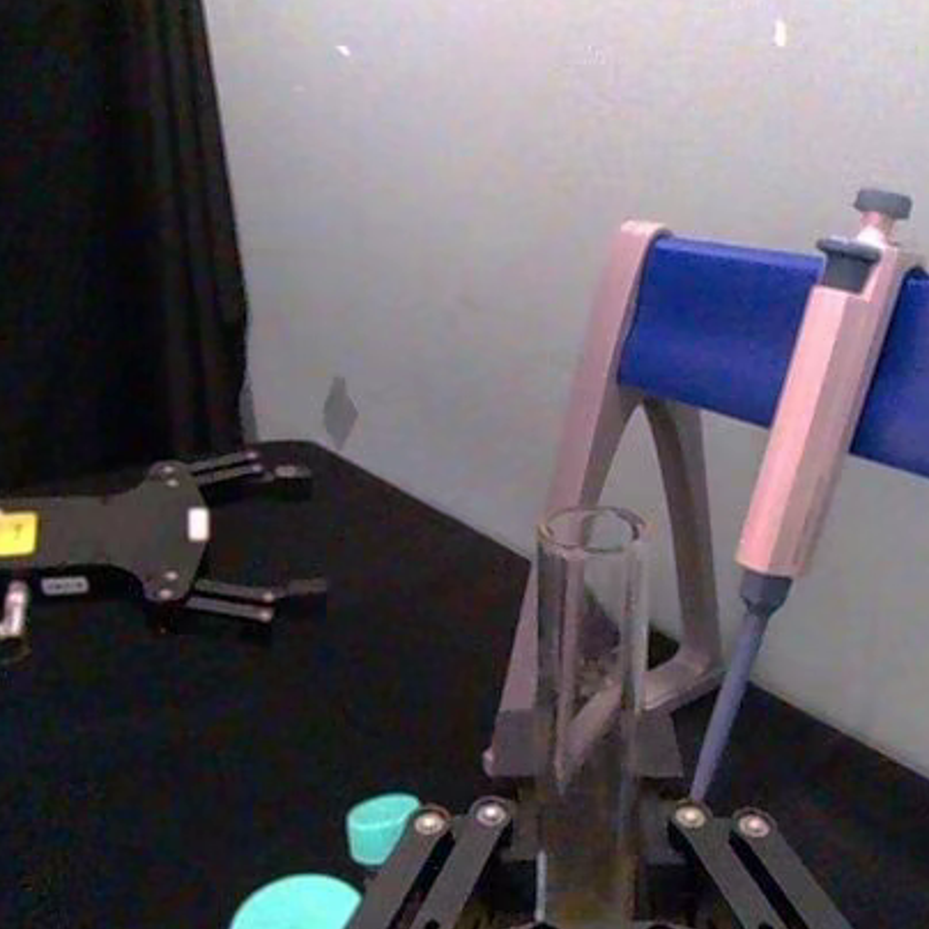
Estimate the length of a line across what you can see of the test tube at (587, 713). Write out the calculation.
Real size ≈ 1.5 cm
Endpoints: (536, 713), (637, 714)
Size in pixels = √((637 - 536)² + (714 - 713)²) = 101 px
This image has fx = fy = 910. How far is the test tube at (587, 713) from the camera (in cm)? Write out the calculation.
Distance from the camera = focal length · real size / size in pixels = 910 · 1.5 / 101 = 13.5 cm
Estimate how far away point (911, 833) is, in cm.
42.5
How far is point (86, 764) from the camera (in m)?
0.451
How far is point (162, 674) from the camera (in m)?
0.528
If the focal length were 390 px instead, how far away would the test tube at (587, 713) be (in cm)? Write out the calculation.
Distance from the camera = focal length · real size / size in pixels = 390 · 1.5 / 101 = 5.8 cm
